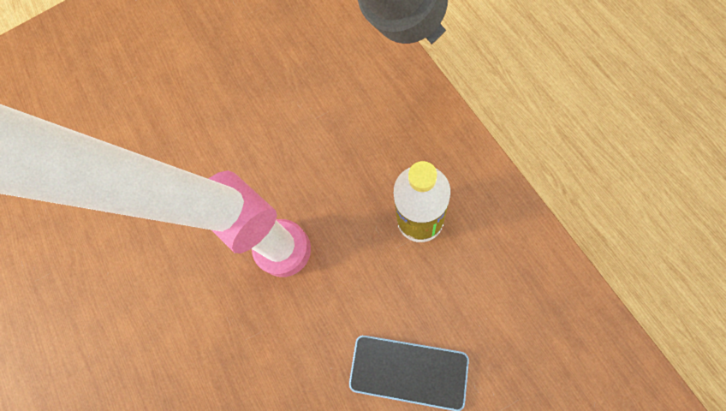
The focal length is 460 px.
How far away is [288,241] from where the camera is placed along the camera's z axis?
591 millimetres

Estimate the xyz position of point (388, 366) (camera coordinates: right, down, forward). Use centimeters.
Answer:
(3.2, 20.6, 58.4)

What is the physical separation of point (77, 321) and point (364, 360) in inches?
16.36

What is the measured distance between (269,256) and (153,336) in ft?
0.707

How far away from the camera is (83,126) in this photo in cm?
75.2

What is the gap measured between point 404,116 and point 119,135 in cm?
45.9

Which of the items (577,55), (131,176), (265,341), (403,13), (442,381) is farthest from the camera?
(577,55)

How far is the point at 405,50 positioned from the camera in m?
0.732

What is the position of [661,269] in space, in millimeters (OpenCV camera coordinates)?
(837, 179, 1286)

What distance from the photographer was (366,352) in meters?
0.592

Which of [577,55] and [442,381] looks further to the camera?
[577,55]

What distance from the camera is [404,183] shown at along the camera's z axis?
20.12 inches

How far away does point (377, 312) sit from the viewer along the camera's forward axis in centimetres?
61.4

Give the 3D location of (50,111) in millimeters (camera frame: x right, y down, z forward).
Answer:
(-525, -157, 768)

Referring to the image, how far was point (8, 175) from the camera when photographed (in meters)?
0.226

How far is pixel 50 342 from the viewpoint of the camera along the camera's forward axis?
64.9cm

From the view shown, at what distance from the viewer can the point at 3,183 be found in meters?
0.227

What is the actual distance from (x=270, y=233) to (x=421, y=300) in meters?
0.226

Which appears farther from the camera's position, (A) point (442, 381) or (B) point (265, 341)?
(B) point (265, 341)

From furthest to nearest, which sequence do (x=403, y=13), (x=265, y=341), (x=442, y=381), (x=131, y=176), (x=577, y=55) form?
(x=577, y=55) > (x=265, y=341) > (x=442, y=381) > (x=403, y=13) > (x=131, y=176)

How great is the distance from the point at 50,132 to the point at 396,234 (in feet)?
1.507

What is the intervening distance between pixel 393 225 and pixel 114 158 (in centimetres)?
41.6

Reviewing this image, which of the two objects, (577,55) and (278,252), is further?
(577,55)
